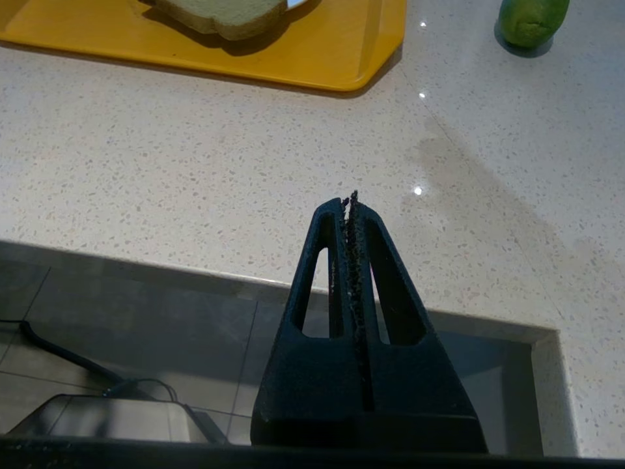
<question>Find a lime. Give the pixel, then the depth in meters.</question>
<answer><530, 19>, 0.42 m</answer>
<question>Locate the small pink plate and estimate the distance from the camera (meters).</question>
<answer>There isn't a small pink plate in this view.</answer>
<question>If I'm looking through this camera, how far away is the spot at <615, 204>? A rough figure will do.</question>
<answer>The spot at <615, 204> is at a depth of 0.35 m.</answer>
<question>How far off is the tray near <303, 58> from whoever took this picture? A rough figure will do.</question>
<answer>From where the picture was taken, the tray near <303, 58> is about 0.40 m away.</answer>
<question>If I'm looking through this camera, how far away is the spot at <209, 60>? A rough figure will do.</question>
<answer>The camera depth at the spot at <209, 60> is 0.40 m.</answer>
